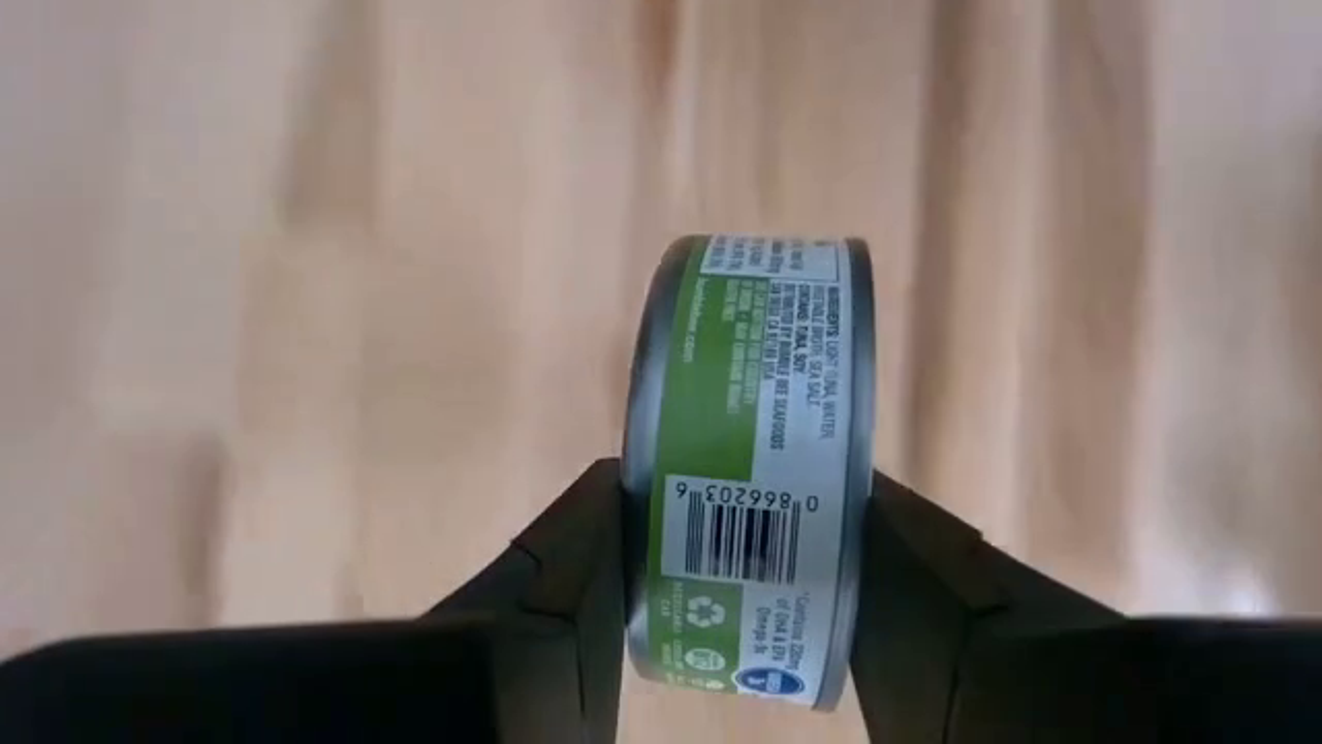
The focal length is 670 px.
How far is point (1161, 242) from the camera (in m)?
0.239
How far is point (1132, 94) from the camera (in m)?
0.240
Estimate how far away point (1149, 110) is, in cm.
24.0
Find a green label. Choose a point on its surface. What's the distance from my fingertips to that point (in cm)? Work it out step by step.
Where the fingertips would meet: pixel (738, 488), depth ≈ 10.9 cm
Green label: pixel (748, 432), depth ≈ 8.7 cm
Forward = object depth - fingertip depth = 8.7 - 10.9 = -2.2 cm
Right of the fingertips ≈ -0.1 cm
Down from the fingertips ≈ -1.1 cm
Total distance = √(forward² + right² + down²) = √((-2.2)² + (-0.1)² + (-1.1)²) = 2.5 cm
